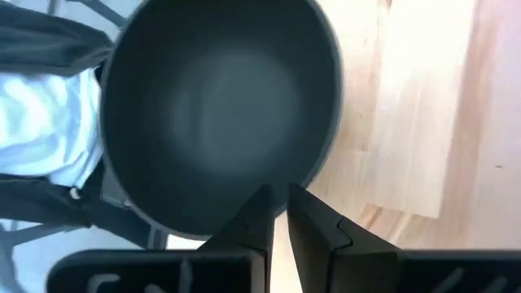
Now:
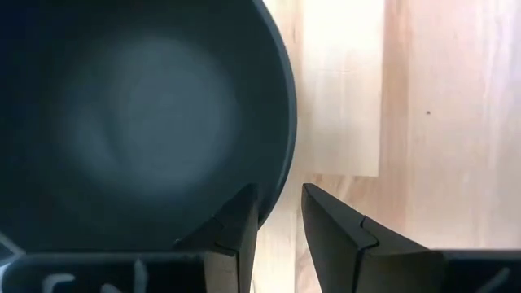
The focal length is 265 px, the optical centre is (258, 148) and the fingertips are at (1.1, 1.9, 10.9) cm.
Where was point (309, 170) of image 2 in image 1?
[370, 202]
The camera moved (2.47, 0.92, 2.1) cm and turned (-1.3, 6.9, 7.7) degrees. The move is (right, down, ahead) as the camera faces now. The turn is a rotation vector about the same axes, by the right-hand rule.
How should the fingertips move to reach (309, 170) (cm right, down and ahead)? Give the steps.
In image 1: (370, 202)
Lens distortion: small
Without the rotation = (370, 202) rotated by (1.3, -6.9, -7.7) degrees = (339, 181)
Parallax in x = 339 - 309 = 30 px
Pixels from centre = 339 - 258 = 81 px
Depth = (focal length * move right - pixels from centre * move ahead) / parallax = (265 * 2.47 - 81 * 2.1) / 30 = (654.55 - 170.1) / 30 = 484.45 / 30 = 16.1 cm
Right of the camera = (x - centre x) * depth / focal length = (309 - 258) * 16.1 / 265 = 3.1 cm
Down from the camera = (y - centre y) * depth / focal length = (170 - 148) * 16.1 / 265 = 1.3 cm
From the fingertips = (right, down, depth) - fingertips = (3.1, 1.3, 16.1) - (1.1, 1.9, 10.9) = (2.0, -0.6, 5.2) cm
Would closing now pinch that exact spot? no
